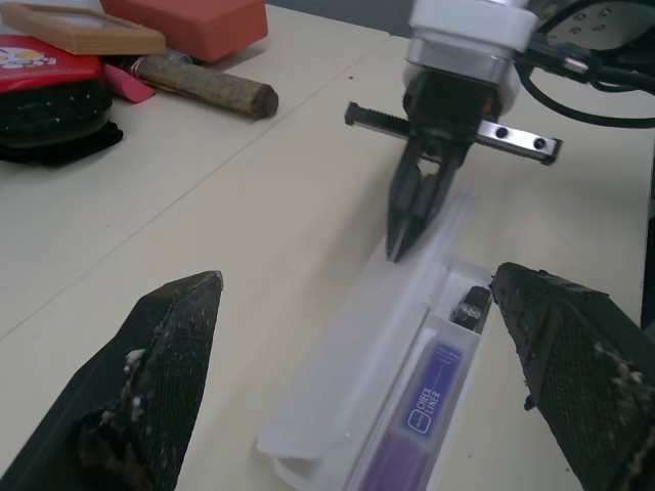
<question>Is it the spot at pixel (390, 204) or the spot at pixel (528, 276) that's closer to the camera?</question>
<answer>spot at pixel (528, 276)</answer>
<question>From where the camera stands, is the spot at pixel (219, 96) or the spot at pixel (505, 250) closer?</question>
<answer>spot at pixel (505, 250)</answer>
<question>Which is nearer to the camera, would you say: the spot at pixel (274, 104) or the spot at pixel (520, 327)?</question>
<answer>spot at pixel (520, 327)</answer>
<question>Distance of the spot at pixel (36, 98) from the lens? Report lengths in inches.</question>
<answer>15.0</answer>
